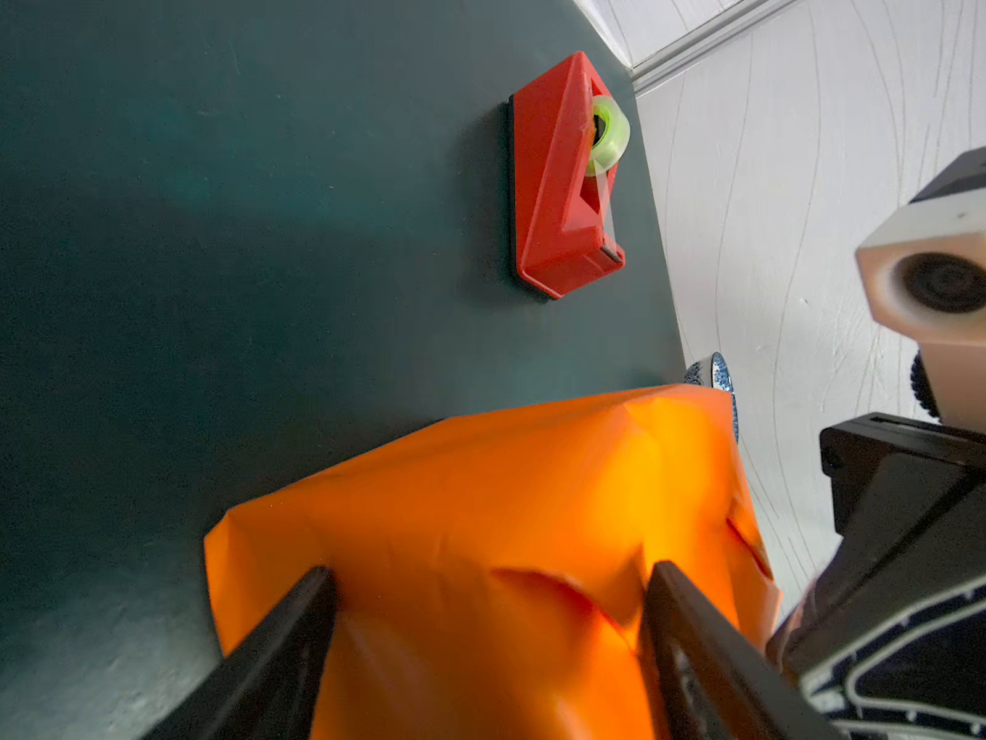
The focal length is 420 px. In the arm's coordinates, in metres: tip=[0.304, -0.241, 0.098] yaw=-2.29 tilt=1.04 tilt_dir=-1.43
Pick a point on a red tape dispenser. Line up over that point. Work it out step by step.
Red tape dispenser: at (561, 185)
Spot straight below the gripper: (479, 598)
Gap right in the image ~ 0.150 m
Gap up in the image ~ 0.206 m
Image right, in the arm's axes = (cos(yaw), sin(yaw)) = (cos(-2.29), sin(-2.29)) = (-0.659, -0.752)
Image up, in the arm's axes = (-sin(yaw), cos(yaw)) = (0.752, -0.659)
Move = gap right * image right + gap up * image up = 0.150 * (-0.659, -0.752) + 0.206 * (0.752, -0.659) = (0.056, -0.249) m
New position = tip + move = (0.304, -0.241) + (0.056, -0.249) = (0.360, -0.490) m
Length of the move = sqrt(0.056**2 + (-0.249)**2) = 0.255 m
Lined up before the move (within 0.02 m)? 0.255 >= 0.02, so no
